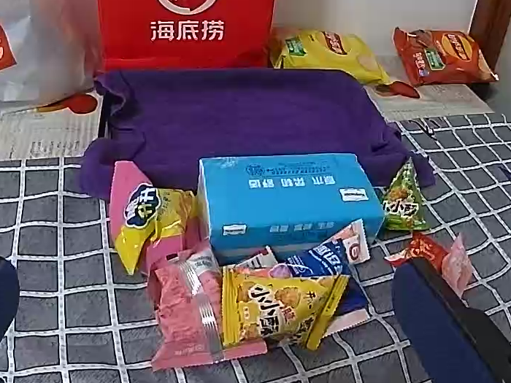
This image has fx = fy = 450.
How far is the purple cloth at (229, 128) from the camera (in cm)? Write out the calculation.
Actual size ~ 33.1 cm
Opposite edges: (107, 135), (384, 120)
Size in the image = sqrt((384 - 107)**2 + (135 - 120)**2) = 277 px
Depth = focal length * actual size / size in the image = 450 * 33.1 / 277 = 53.8 cm
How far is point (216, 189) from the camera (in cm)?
37.7
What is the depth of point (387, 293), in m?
0.359
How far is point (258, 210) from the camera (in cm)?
36.1
